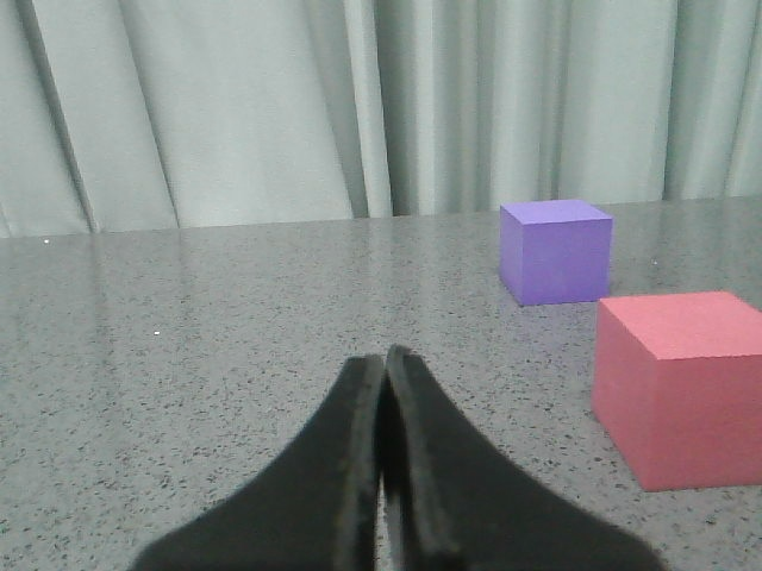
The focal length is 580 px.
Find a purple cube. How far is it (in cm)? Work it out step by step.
Position in the image: (556, 250)
Endpoints: (499, 252), (610, 252)
Apparent span = 610 − 499 = 111 px
Physical span ≈ 8.1 cm
Depth = focal length × physical span / apparent span = 580 × 8.1 / 111 = 42.3 cm
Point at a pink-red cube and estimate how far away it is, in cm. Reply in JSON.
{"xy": [685, 386], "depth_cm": 21.7}
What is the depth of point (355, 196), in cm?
66.9
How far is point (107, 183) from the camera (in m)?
0.636
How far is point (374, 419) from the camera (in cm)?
9.3
